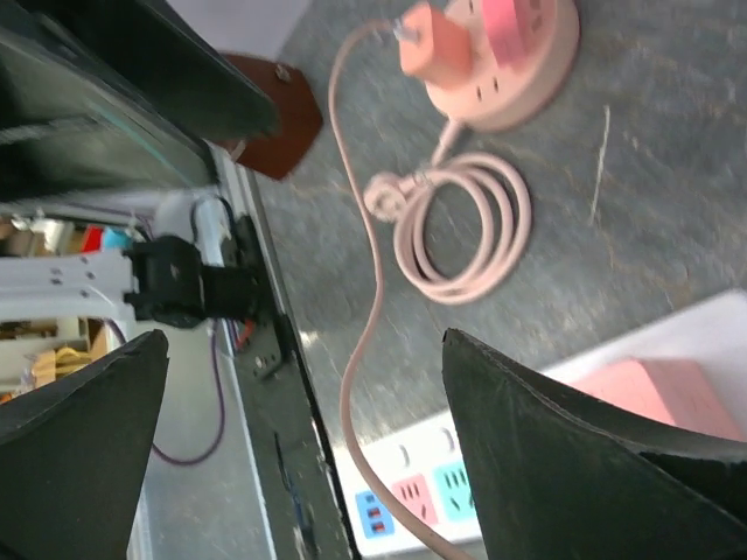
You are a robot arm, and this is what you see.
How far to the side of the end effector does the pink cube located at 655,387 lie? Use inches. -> right: 5.2 in
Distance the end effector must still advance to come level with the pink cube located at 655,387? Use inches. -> around 0.3 in
